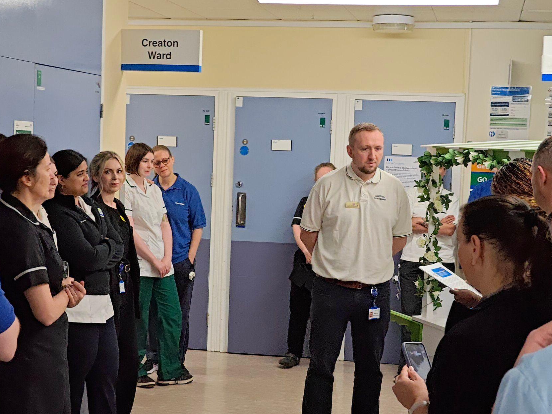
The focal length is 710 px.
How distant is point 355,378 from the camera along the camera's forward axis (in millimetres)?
3952

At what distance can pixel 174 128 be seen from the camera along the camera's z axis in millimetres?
6706

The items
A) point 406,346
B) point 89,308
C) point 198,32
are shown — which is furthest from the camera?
point 198,32

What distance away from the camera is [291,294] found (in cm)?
628

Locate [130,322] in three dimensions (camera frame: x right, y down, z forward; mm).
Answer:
(-838, 663, 4085)

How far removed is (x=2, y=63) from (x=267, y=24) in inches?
128

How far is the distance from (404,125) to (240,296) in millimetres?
2203

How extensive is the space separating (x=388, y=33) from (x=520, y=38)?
1163 mm

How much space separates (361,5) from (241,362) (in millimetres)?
3245

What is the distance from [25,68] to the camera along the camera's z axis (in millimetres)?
3925

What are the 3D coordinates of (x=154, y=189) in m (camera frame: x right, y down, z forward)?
(-0.88, -0.13, 5.18)

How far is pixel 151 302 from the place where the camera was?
17.5 feet

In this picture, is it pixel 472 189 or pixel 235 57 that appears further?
pixel 235 57

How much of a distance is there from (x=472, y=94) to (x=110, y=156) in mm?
3526

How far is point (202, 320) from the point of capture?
6709 mm

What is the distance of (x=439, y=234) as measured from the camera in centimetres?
431

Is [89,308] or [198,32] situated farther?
[198,32]

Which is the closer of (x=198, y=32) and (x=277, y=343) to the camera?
(x=198, y=32)

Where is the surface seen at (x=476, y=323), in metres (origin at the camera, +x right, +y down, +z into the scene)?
(0.44, 0.26, 1.56)

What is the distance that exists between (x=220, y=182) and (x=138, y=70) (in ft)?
5.53

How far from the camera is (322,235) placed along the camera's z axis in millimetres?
4012

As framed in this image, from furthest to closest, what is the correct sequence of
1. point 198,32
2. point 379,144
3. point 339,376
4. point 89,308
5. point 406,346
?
point 339,376
point 198,32
point 379,144
point 89,308
point 406,346

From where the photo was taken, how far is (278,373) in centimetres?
600
